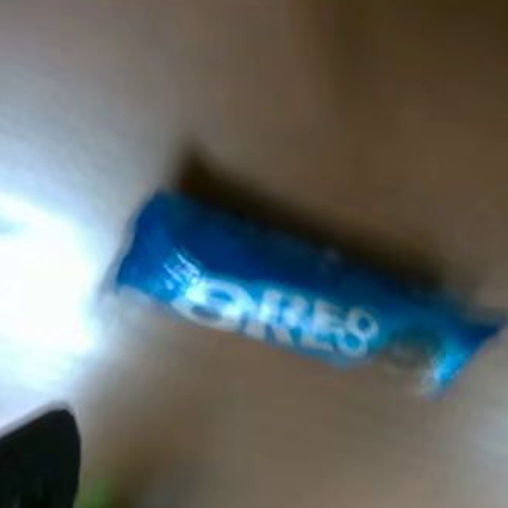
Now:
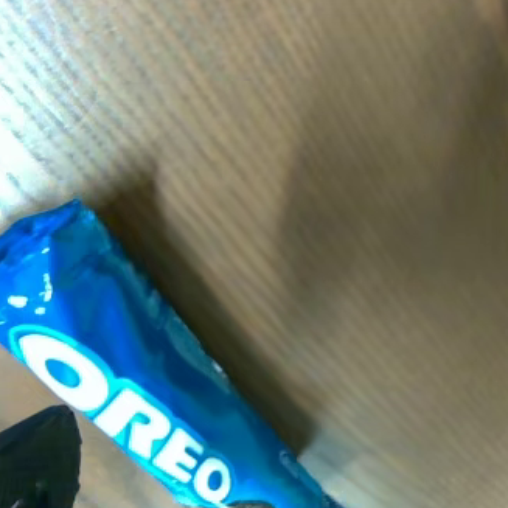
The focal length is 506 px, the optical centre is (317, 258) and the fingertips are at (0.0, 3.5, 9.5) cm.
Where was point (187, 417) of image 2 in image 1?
[319, 288]
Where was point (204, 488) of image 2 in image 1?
[359, 332]
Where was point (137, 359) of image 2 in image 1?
[259, 266]
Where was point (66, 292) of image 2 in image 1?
[192, 247]
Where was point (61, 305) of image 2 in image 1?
[190, 257]
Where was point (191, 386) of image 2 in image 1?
[310, 267]
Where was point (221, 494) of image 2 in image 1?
[373, 332]
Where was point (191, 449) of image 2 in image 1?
[333, 310]
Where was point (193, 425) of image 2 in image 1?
[326, 291]
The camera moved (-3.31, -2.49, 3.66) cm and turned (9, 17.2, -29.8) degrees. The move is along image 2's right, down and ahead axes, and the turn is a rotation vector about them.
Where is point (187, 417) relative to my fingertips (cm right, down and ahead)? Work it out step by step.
Match in image 1: (319, 288)
Lens distortion: small
Corrected for the turn = (319, 288) rotated by (-9, -17.2, 29.8) degrees = (130, 326)
Disparity in y = 326 − 417 = -91 px
Pixels from centre = 326 − 258 = 68 px
Depth = (focal length × move down − pixels from centre × move ahead) ÷ disparity = (506 × (-2.49) − 68 × 3.66) ÷ (-91) = (-1259.94 − 248.88) ÷ (-91) = -1508.82 ÷ (-91) = 16.6 cm
Right of the camera = (x − centre x) × depth ÷ focal length = (187 − 317) × 16.6 ÷ 506 = -4.3 cm
Down from the camera = (y − centre y) × depth ÷ focal length = (417 − 258) × 16.6 ÷ 506 = 5.2 cm
Offset = (right, down, depth) − fingertips = (-4.3, 5.2, 16.6) − (0.0, 3.5, 9.5) = (-4.3, 1.7, 7.1) cm
Between the fingers? no
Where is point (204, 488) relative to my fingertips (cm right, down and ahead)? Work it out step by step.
Match in image 1: (359, 332)
Lens distortion: small
Corrected for the turn = (359, 332) rotated by (-9, -17.2, 29.8) degrees = (143, 388)
Disparity in y = 388 − 488 = -100 px
Pixels from centre = 388 − 258 = 130 px
Depth = (focal length × move down − pixels from centre × move ahead) ÷ disparity = (506 × (-2.49) − 130 × 3.66) ÷ (-100) = (-1259.94 − 475.8) ÷ (-100) = -1735.74 ÷ (-100) = 17.4 cm
Right of the camera = (x − centre x) × depth ÷ focal length = (204 − 317) × 17.4 ÷ 506 = -3.9 cm
Down from the camera = (y − centre y) × depth ÷ focal length = (488 − 258) × 17.4 ÷ 506 = 7.9 cm
Offset = (right, down, depth) − fingertips = (-3.9, 7.9, 17.4) − (0.0, 3.5, 9.5) = (-3.9, 4.4, 7.9) cm
Between the fingers? no
